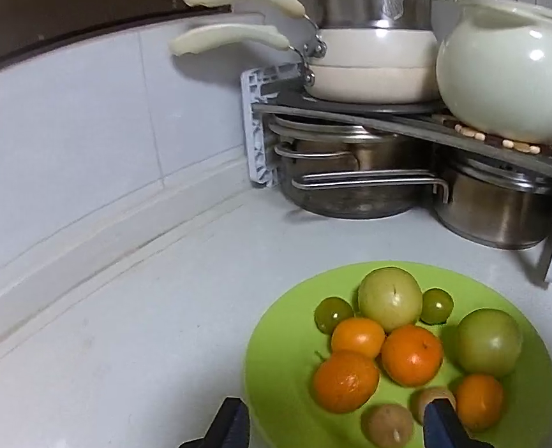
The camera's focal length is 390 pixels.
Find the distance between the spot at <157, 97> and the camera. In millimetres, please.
428 mm
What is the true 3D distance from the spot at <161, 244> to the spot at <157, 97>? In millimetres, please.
172 mm
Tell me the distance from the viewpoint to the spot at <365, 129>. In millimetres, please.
389 mm
